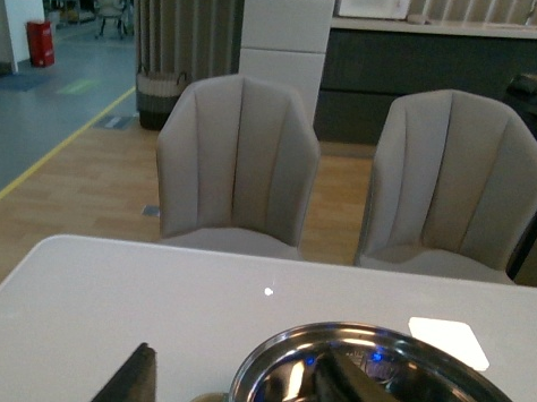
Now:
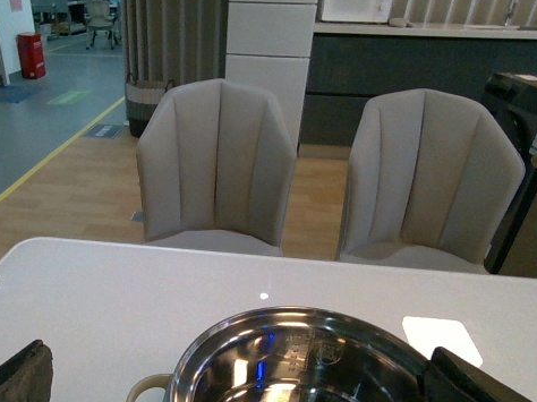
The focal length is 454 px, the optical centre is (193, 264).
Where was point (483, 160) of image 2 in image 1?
[509, 164]
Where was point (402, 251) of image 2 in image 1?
[422, 255]
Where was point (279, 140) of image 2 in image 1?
[302, 140]
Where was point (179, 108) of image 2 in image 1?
[200, 103]
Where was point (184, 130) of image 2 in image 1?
[204, 126]
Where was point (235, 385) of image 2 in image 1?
[284, 400]
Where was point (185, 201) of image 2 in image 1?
[202, 197]
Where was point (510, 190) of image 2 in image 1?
out of view
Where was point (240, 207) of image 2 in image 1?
[259, 206]
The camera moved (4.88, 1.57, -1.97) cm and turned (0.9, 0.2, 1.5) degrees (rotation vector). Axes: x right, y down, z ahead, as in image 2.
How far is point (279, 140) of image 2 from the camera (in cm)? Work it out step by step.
Same point in image 1: (302, 140)
Lens distortion: small
Corrected for the turn = (302, 140) rotated by (-0.9, -0.2, -1.5) degrees = (297, 145)
Disparity in x = 297 - 279 = 18 px
Pixels from centre = 297 - 193 = 104 px
Depth = (focal length × move right - pixels from centre × move ahead) / disparity = (454 × 4.88 - 104 × (-1.97)) / 18 = (2215.52 - (-204.88)) / 18 = 2420.4 / 18 = 134.5 cm
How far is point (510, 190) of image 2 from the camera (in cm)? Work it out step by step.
Same point in image 1: out of view, so can't triangulate
Estimated depth ≈ 127.9 cm
